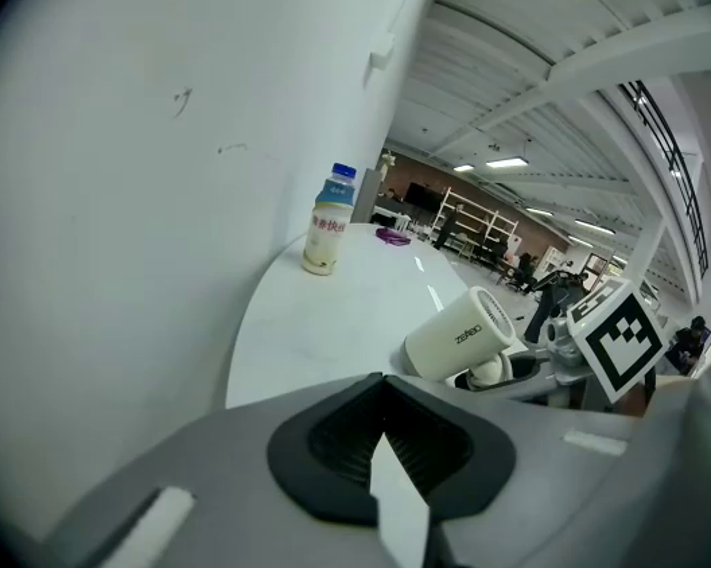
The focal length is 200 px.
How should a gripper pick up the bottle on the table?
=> Grip it gently around the middle and keep it upright so it doesn't tip or get crushed.
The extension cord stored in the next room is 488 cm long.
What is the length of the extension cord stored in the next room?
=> 488 cm
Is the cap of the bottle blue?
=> Yes, it is
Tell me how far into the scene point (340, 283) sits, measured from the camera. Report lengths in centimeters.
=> 38.2
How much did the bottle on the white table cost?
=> The photo can't tell
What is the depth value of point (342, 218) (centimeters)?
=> 33.3
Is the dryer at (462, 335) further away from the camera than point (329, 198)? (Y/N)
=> N
